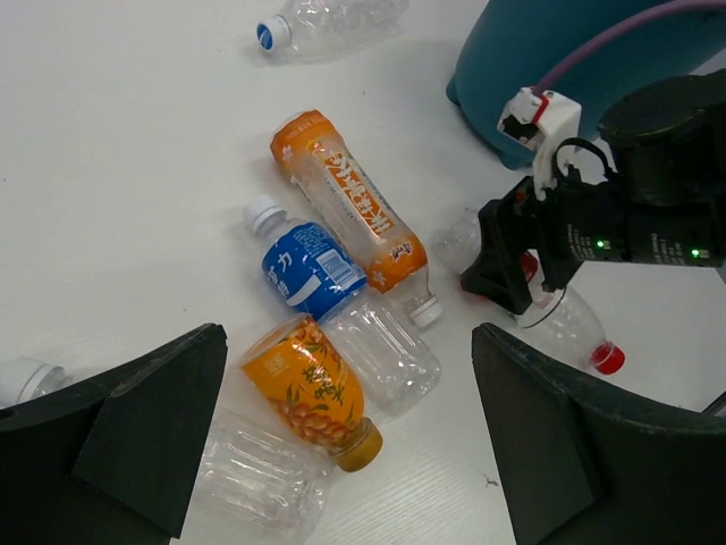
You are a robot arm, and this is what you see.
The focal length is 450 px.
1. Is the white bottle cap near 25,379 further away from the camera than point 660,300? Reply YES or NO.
NO
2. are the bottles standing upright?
no, they're lying down
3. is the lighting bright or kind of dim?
kind of dim
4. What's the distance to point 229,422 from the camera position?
I'd say 32.1 cm.
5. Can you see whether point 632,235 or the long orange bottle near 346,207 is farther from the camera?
It's the long orange bottle near 346,207.
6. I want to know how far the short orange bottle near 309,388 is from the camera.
It's about 30.1 cm away.
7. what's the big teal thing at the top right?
a bucket or bin
